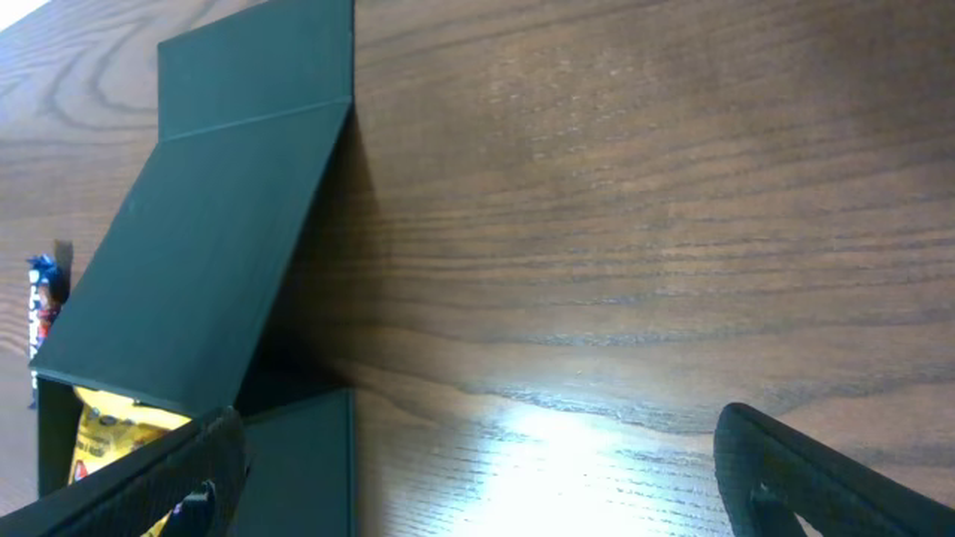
1. What is the forward (approach-axis) distance from the jaw tips to the lid at (154,336)? Measure in cm. Round it. Answer in a sentence.
In the pointing direction, the distance still to close between the jaws and the lid at (154,336) is 15 cm.
2. Looking at the gripper, is the lid at (154,336) off to its left or its right? Answer in a sentence.
The side of the gripper that the lid at (154,336) is on is the left.
